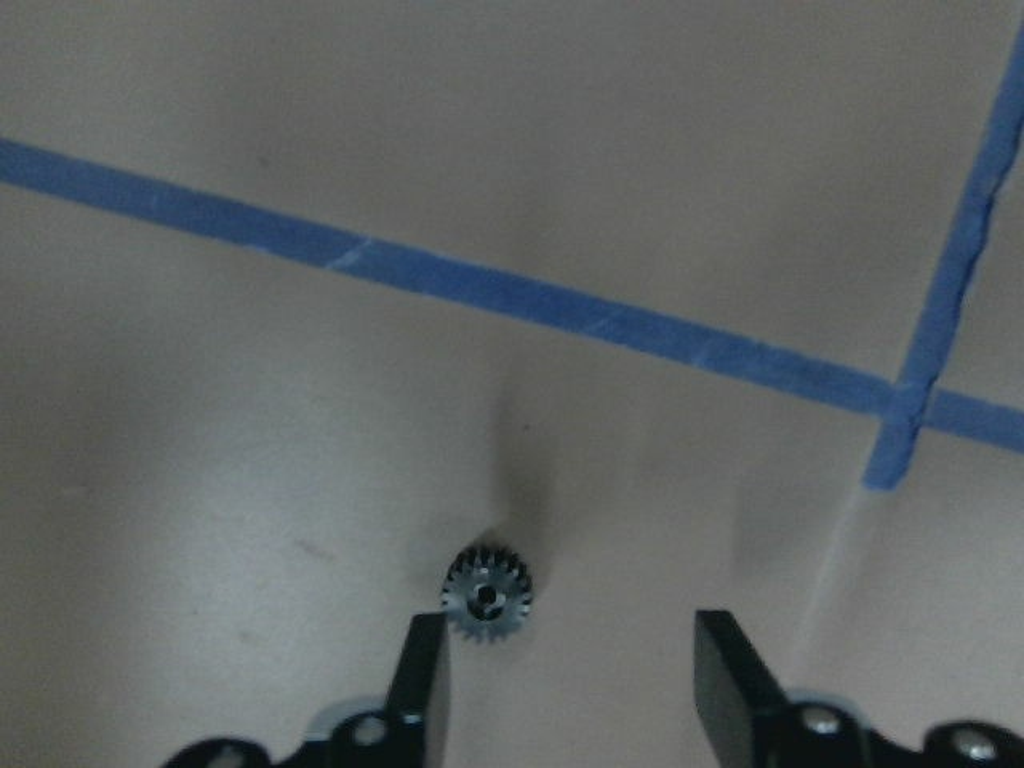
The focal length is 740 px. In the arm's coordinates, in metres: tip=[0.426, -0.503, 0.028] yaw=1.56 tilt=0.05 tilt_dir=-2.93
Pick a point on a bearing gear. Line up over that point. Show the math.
Bearing gear: pixel (490, 596)
Going straight down, the gripper lands at: (562, 598)
Gap right in the image ≈ -0.019 m
Gap up in the image ≈ 0.002 m
Image right, in the arm's axes = (cos(yaw), sin(yaw)) = (cos(1.56), sin(1.56)) = (0.011, 1.000)
Image up, in the arm's axes = (-sin(yaw), cos(yaw)) = (-1.000, 0.011)
Move = gap right × image right + gap up × image up = -0.019 × (0.011, 1.000) + 0.002 × (-1.000, 0.011) = (-0.002, -0.019) m
New position = tip + move = (0.426, -0.503) + (-0.002, -0.019) = (0.424, -0.522) m
Distance to move = √((-0.002)² + (-0.019)²) = 0.019 m
Already lined up (within 0.02 m)? 0.019 < 0.02, so yes
